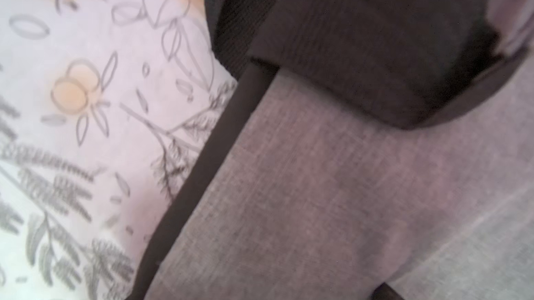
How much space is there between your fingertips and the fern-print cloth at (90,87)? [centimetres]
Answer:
~9.8 cm.
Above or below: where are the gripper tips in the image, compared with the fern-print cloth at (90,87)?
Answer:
Below.
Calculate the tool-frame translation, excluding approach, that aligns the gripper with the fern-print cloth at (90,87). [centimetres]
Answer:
6.2 cm to the left / 7.3 cm up.
